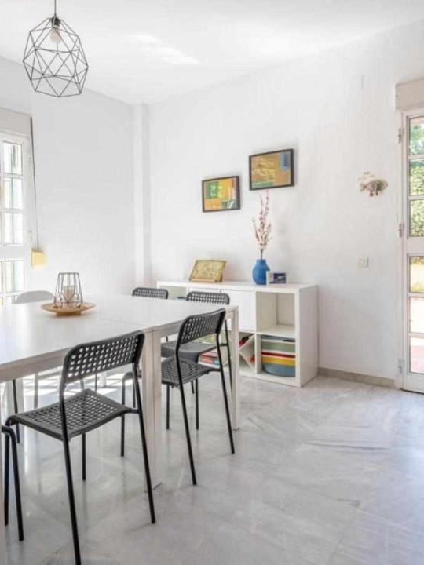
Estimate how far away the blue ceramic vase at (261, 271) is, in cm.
415.6
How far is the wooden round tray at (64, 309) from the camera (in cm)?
260.9
